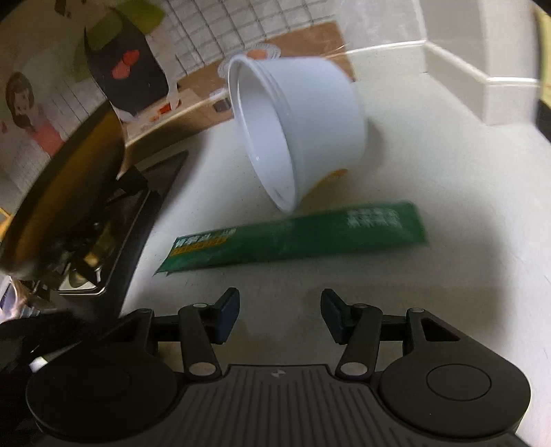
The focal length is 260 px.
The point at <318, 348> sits 0.124 metres from the camera.
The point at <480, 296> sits 0.103 metres from the camera.
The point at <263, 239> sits 0.177 metres from the camera.
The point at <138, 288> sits 0.197 metres from the camera.
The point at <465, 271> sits 0.115 metres from the camera.
